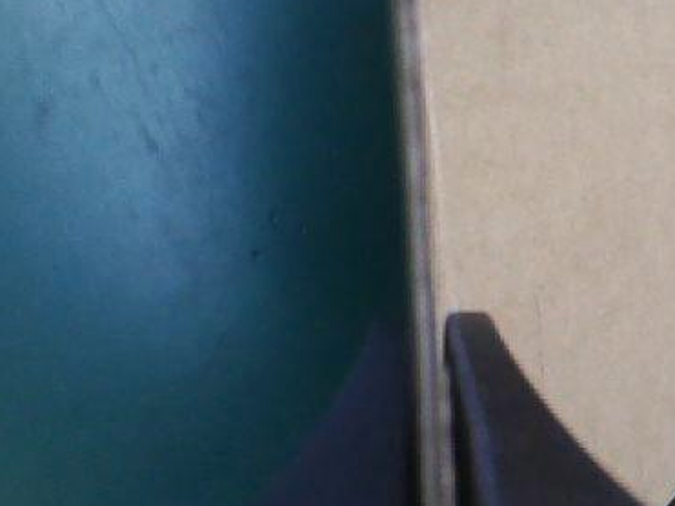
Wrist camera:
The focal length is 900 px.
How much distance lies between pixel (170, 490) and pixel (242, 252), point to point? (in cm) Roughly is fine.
around 8 cm
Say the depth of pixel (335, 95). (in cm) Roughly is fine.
around 32 cm
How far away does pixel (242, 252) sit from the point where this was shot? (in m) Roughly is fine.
around 0.31 m
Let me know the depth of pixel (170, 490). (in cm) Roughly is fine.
around 30 cm
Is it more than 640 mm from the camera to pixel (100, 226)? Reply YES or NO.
NO
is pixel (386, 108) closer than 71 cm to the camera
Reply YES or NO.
YES
